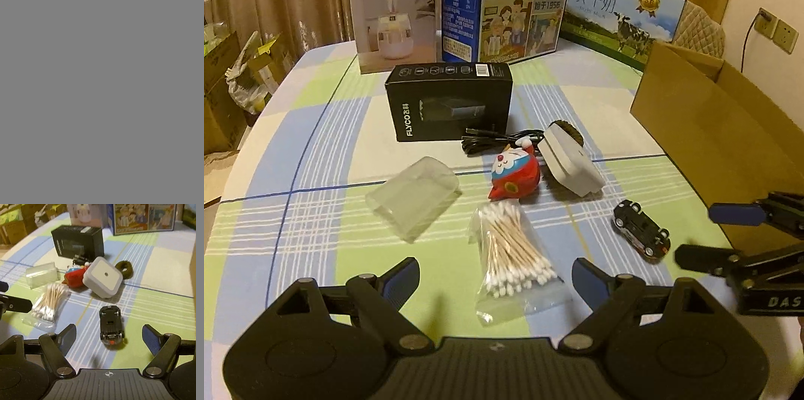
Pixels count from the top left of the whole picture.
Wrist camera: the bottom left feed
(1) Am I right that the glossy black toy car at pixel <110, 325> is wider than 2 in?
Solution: no
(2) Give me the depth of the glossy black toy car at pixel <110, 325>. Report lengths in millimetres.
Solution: 212
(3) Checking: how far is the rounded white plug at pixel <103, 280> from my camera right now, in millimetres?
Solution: 258
